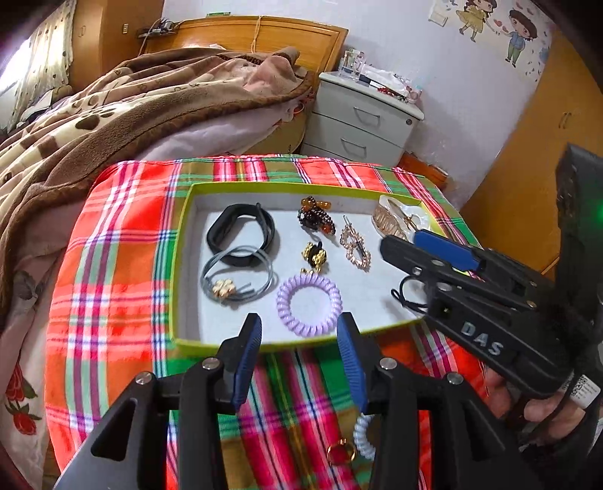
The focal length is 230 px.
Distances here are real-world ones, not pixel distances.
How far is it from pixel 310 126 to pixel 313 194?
712 mm

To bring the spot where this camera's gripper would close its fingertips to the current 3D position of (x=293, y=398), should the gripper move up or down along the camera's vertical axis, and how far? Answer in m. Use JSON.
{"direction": "down", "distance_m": 0.060}

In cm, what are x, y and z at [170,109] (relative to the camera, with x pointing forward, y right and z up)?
(34.7, -26.2, 30.5)

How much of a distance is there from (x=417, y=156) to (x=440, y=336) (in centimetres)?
109.3

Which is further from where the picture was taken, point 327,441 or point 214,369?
point 327,441

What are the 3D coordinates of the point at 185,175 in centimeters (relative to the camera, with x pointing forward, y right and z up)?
(23.5, -13.1, 9.7)

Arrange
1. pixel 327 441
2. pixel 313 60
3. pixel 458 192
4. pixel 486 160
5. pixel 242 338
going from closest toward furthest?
pixel 242 338 → pixel 327 441 → pixel 313 60 → pixel 486 160 → pixel 458 192

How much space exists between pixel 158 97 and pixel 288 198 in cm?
40.2

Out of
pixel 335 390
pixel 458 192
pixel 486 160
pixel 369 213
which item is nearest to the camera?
pixel 335 390

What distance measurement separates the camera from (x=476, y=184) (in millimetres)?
1046

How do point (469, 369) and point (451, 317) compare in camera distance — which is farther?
point (469, 369)

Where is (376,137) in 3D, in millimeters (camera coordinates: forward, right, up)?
(744, 291, 456)

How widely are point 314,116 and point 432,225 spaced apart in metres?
0.71

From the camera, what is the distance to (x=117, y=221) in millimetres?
175

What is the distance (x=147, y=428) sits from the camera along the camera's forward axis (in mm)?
44

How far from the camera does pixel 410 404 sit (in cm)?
5.5

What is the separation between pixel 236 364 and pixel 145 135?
427 mm

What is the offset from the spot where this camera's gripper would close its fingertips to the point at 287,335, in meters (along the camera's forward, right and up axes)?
(0.031, -0.007, -0.020)

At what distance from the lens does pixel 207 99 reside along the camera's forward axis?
1.329ft

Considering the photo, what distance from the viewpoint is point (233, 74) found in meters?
0.68

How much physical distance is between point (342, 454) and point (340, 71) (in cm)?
99.0

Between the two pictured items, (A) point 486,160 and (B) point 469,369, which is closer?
(B) point 469,369

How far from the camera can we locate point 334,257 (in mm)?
216

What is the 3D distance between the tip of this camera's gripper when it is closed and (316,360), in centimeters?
4.9

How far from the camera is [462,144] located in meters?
0.94

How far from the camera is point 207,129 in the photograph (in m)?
0.40

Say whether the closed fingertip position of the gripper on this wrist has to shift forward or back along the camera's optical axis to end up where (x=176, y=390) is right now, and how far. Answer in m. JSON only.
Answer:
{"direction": "back", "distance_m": 0.065}
